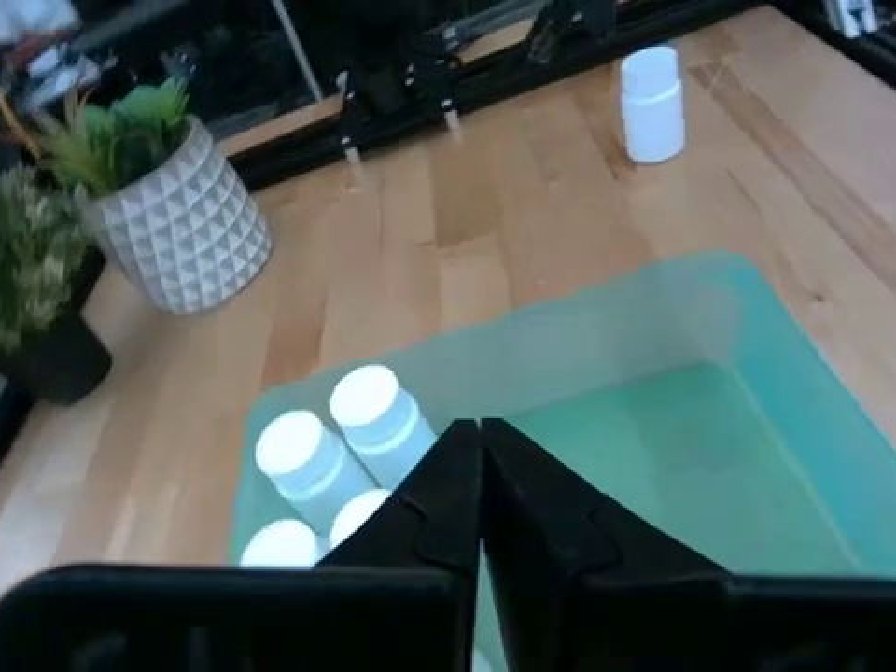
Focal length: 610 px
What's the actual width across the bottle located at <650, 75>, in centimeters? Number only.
4.2
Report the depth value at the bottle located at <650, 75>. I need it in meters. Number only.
0.412
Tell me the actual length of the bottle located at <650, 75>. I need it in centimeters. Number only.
8.0
